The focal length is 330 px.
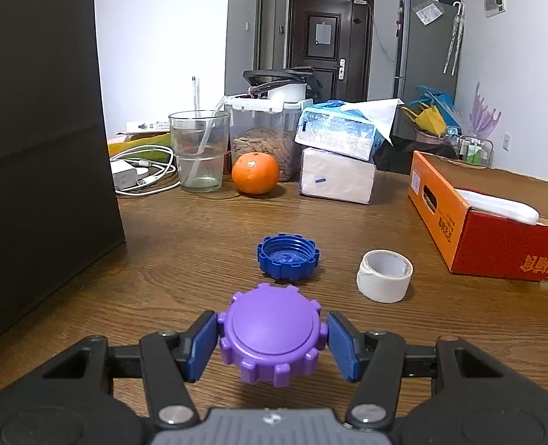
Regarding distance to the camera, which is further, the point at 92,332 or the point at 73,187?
the point at 73,187

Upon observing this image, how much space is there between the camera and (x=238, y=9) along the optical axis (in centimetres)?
247.3

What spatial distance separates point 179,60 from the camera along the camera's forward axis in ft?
8.205

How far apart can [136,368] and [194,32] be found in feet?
9.437

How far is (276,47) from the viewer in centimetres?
387.2

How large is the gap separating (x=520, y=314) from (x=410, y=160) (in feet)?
4.473

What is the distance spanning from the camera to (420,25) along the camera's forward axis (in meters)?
2.356

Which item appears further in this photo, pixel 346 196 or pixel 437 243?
pixel 346 196

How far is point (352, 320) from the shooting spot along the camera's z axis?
24.0cm

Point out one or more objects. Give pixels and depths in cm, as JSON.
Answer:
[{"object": "purple cap", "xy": [272, 341], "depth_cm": 13.0}]

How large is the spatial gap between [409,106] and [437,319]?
2.762 metres

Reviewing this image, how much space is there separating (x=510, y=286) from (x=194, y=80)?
272.3cm

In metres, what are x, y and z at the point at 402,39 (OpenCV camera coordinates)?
(1.146, -1.665, 2.481)

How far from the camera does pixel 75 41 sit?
21.5 cm

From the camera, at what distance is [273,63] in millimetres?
3862

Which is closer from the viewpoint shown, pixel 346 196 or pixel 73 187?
pixel 73 187

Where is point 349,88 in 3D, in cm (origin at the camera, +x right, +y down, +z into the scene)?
(107.3, -192.1, 435.8)

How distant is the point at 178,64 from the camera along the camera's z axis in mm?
2523
